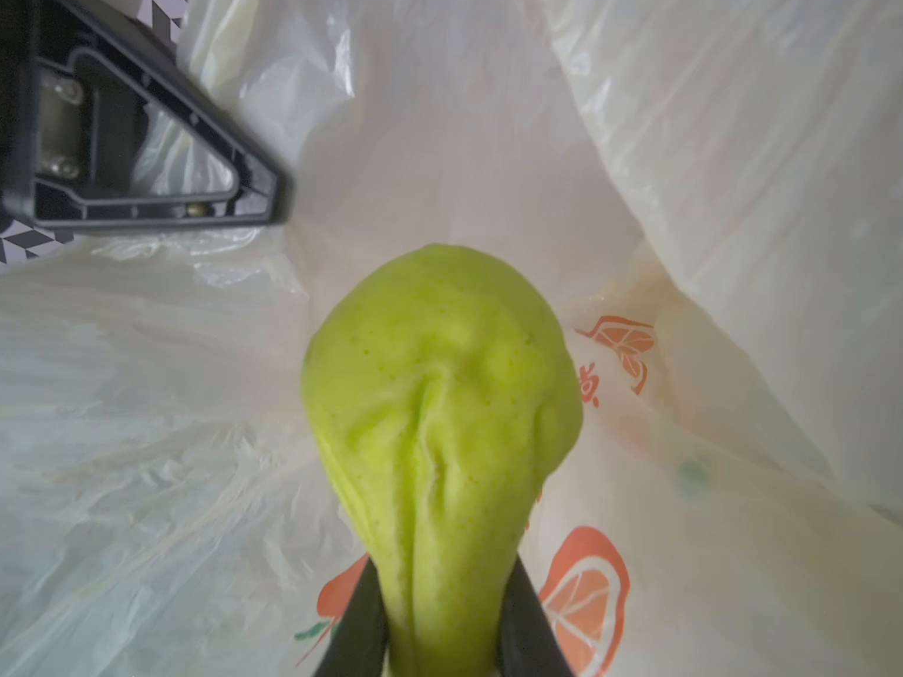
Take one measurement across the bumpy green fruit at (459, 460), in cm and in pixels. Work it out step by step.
Actual span ≈ 5.0 cm
Opposite edges: (339, 499), (582, 421)
Span in the image = √((582 − 339)² + (499 − 421)²) = 255 px
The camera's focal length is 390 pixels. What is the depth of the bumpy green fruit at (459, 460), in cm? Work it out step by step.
Depth = focal length × actual span ÷ span in the image = 390 × 5.0 ÷ 255 = 7.6 cm
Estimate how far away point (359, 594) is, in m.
0.071
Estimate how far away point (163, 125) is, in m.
0.115
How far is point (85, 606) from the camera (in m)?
0.127
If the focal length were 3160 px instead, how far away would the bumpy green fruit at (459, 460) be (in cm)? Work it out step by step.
Depth = focal length × actual span ÷ span in the image = 3160 × 5.0 ÷ 255 = 62.0 cm
